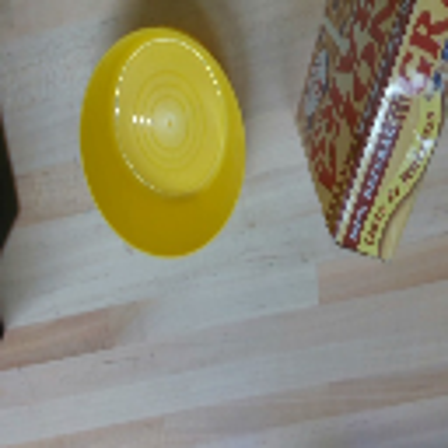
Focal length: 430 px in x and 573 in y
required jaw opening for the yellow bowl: 11.7 cm
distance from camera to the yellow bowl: 33.3 cm
